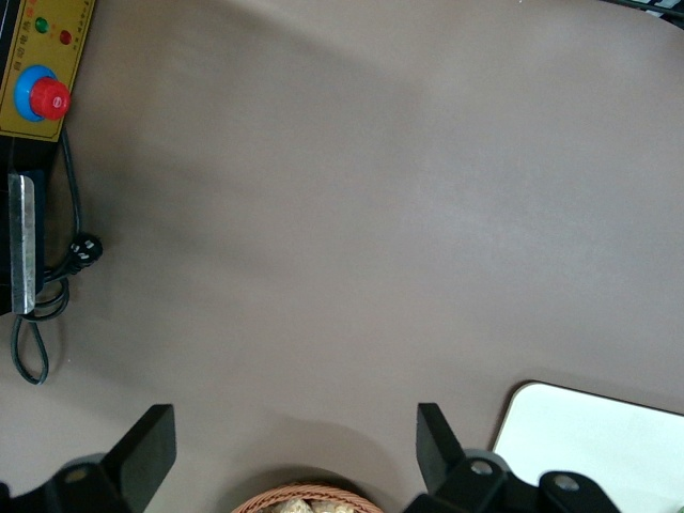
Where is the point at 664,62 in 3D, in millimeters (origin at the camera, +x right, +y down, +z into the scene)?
(373, -233, 483)

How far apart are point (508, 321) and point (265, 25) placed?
47.1 centimetres

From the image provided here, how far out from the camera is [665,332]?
53.9cm

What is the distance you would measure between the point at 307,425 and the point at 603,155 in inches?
20.24

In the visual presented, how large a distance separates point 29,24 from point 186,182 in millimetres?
209

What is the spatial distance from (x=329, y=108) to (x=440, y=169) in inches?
6.04

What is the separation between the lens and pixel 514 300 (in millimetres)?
532

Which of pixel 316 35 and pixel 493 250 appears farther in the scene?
pixel 493 250

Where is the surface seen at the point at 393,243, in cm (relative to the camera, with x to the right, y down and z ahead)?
(6.1, -2.4, 52.3)

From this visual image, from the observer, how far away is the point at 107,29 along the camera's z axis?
19.16 inches

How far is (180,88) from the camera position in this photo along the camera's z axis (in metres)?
0.495

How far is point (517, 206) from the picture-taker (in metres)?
0.511

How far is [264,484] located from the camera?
1.917 ft

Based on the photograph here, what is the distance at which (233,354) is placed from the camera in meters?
0.554

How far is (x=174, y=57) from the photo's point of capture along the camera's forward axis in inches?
19.31

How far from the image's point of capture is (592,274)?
525 mm

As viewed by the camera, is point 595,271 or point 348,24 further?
point 595,271

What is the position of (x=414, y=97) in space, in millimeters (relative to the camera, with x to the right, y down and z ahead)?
(82, -196, 493)

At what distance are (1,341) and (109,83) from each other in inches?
12.89

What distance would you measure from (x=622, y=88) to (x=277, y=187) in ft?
1.406
